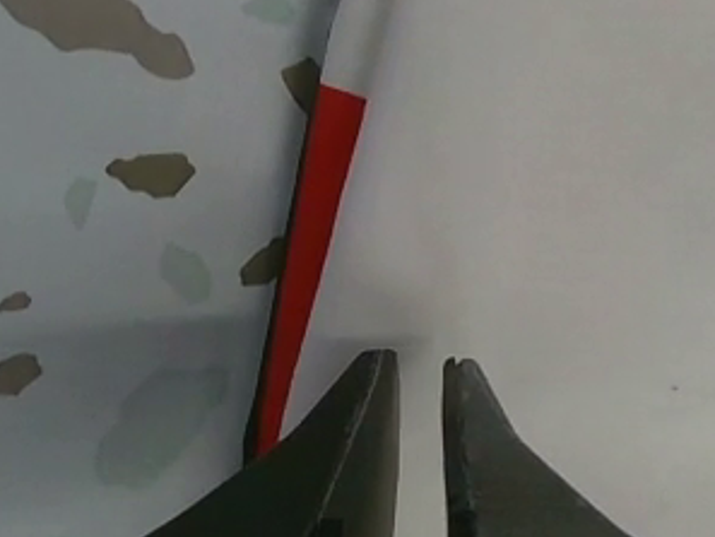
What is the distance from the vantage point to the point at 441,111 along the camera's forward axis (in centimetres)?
17.1

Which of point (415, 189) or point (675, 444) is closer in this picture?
point (415, 189)

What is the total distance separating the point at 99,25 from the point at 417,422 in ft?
0.31

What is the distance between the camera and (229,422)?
17.7 centimetres

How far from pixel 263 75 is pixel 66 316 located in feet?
0.17

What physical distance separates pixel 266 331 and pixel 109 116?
0.153ft

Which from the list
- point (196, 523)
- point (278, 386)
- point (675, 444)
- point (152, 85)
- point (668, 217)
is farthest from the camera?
point (675, 444)

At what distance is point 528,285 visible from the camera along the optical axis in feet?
0.62

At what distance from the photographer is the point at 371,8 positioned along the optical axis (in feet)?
0.53

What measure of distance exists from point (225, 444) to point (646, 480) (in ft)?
0.33

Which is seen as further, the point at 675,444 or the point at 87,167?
the point at 675,444

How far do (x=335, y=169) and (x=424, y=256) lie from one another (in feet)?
0.09

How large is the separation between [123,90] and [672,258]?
119mm

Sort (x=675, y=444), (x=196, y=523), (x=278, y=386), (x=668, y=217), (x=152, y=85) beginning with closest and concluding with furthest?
(x=196, y=523) → (x=152, y=85) → (x=278, y=386) → (x=668, y=217) → (x=675, y=444)

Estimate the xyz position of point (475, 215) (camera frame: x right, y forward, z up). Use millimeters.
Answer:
(23, 179, 10)

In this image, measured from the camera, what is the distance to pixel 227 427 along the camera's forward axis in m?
0.18

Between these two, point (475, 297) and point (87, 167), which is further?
point (475, 297)

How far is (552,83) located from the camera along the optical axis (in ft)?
0.58

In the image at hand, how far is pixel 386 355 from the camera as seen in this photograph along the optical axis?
0.17 metres

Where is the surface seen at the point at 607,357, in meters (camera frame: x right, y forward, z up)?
(0.055, 0.202, -0.019)

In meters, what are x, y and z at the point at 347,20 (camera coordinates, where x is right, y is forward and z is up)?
(-0.001, 0.159, 0.042)

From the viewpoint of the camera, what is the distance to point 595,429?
206mm

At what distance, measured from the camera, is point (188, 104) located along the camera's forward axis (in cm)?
15.6
